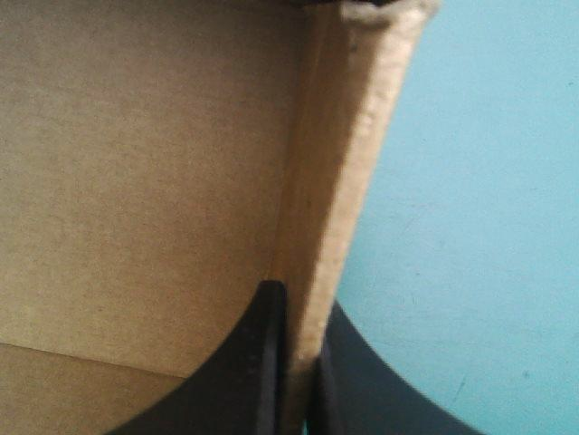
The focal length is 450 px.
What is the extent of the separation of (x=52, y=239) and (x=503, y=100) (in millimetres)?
244

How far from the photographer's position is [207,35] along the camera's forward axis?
16.6cm

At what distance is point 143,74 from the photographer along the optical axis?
168 mm

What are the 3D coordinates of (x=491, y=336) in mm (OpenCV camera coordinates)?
(116, 80, 258)

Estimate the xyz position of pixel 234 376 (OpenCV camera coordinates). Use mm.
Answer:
(-9, 30, 75)

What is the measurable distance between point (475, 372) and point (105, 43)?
0.823ft

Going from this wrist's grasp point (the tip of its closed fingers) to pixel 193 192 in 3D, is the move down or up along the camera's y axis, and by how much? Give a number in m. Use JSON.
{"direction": "up", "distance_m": 0.034}

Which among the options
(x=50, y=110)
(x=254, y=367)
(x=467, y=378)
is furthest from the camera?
(x=467, y=378)

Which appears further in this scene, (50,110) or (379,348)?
(379,348)

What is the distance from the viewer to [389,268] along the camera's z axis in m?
0.260

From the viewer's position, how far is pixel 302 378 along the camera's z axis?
0.309ft

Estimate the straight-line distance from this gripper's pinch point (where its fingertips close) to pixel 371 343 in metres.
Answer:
0.152

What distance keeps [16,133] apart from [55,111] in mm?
18

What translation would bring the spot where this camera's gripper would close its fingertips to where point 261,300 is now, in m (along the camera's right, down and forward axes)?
(-0.008, -0.008, -0.018)

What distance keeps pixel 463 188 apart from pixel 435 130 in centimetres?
3.8

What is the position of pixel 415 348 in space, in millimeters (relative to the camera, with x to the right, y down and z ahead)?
(72, 86, 256)

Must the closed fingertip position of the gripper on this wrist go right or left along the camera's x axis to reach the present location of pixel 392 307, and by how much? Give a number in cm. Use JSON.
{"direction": "right", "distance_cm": 5.8}

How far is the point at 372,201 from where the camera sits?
0.860ft

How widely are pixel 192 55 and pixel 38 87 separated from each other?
0.195 feet

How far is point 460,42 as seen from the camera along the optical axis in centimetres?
26.2

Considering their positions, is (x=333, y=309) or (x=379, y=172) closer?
(x=333, y=309)

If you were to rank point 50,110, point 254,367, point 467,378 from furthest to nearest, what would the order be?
point 467,378
point 50,110
point 254,367

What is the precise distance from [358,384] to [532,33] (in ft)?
0.851

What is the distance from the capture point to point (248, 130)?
0.173 m

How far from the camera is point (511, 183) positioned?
0.260 metres

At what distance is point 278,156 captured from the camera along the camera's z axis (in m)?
0.176

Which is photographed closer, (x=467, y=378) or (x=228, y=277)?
(x=228, y=277)
